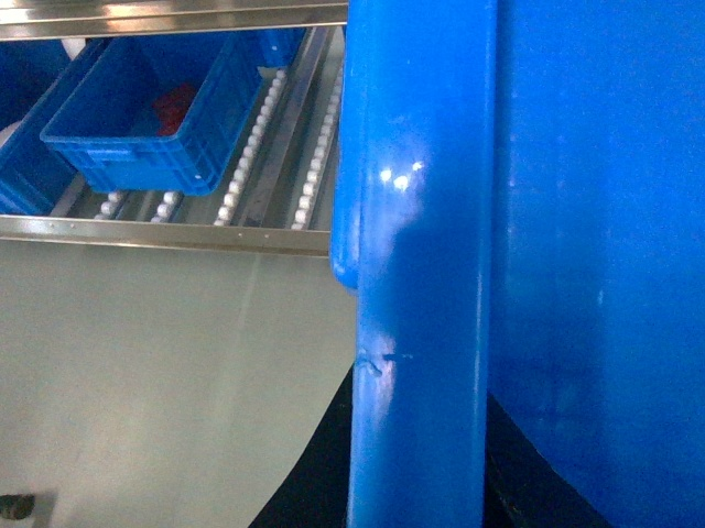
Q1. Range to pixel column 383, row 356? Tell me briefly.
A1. Close to 62 millimeters.

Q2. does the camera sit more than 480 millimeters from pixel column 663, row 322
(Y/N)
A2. N

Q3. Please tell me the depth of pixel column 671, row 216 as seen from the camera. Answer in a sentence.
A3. Pixel column 671, row 216 sits about 211 millimeters away.

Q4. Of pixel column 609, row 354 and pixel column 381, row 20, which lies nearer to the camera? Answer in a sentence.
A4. The closer one is pixel column 381, row 20.

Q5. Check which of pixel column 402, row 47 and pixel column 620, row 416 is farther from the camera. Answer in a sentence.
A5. That's pixel column 620, row 416.

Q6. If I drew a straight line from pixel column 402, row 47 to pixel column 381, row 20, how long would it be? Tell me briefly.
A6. About 6 millimeters.

